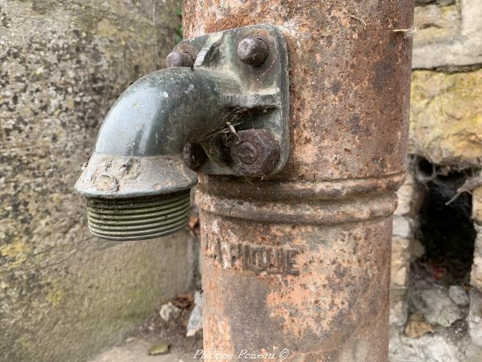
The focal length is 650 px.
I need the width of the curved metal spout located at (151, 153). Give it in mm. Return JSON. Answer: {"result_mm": 54}
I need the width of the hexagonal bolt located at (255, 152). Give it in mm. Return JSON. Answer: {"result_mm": 24}
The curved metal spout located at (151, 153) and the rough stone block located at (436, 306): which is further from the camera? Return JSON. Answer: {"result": "rough stone block"}
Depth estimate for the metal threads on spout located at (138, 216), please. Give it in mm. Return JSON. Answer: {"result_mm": 321}
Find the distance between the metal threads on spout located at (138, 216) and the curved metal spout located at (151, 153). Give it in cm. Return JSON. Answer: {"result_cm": 3.2}
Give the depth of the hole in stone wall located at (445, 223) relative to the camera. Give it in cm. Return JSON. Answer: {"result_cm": 77.8}
